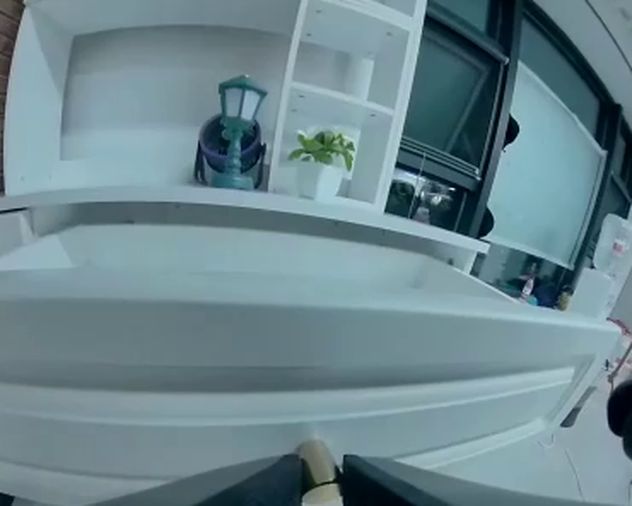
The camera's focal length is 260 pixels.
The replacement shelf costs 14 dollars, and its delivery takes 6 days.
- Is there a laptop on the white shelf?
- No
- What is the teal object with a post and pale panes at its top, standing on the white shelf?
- A decorative lantern
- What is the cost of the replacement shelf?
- The replacement shelf costs 14 dollars.
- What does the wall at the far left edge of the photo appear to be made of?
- Brick
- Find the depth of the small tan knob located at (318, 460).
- About 8.3 cm
